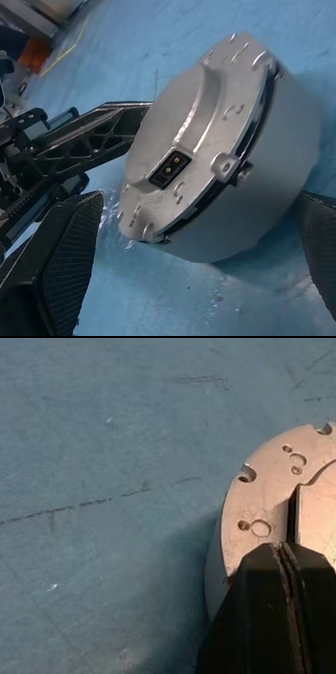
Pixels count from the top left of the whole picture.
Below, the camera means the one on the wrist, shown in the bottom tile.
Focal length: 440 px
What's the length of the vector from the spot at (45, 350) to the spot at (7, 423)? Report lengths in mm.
Roughly 46 mm.

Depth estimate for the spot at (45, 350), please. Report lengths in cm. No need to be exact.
Roughly 19 cm.

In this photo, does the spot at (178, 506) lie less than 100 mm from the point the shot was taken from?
No.

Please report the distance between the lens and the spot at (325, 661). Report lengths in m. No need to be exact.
Roughly 0.06 m.

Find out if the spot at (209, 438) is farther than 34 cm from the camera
No.

